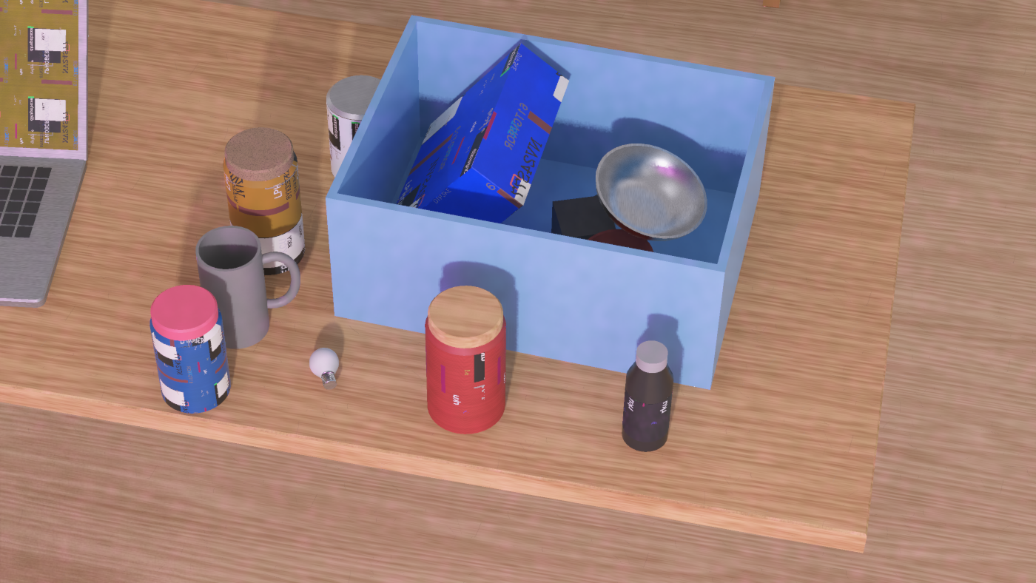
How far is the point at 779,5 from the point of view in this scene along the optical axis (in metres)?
3.692

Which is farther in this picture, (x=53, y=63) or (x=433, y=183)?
(x=53, y=63)

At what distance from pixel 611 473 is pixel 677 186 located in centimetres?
34.9

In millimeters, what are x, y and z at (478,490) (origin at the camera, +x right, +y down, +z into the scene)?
(-57, 287, 2896)

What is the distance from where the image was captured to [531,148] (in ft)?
6.799

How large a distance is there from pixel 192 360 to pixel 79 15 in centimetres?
49.3

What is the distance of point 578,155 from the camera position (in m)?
2.260

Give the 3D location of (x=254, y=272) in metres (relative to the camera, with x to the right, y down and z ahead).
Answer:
(-0.264, -0.019, 2.012)

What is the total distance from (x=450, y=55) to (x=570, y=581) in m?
0.893

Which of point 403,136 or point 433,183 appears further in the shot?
point 403,136

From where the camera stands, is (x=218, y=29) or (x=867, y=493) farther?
(x=218, y=29)

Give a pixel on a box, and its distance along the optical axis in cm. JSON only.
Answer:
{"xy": [488, 142], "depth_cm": 203.6}

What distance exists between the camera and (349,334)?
2.090 m

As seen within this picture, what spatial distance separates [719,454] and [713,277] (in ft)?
0.599

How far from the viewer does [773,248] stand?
218.6cm

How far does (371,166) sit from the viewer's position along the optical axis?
6.902 feet

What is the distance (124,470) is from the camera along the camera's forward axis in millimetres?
2914

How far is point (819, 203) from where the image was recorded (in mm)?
2236
